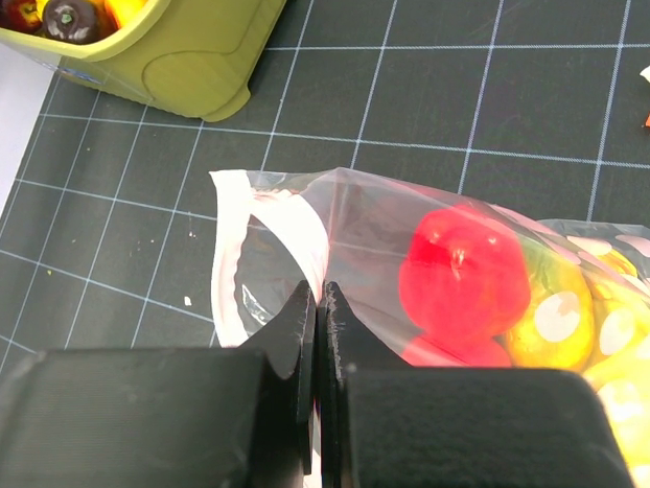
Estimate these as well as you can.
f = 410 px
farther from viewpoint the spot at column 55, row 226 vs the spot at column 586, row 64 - the spot at column 55, row 226
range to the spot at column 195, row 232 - 18.4 in
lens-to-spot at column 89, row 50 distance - 13.4 in
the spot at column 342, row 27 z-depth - 18.0 in
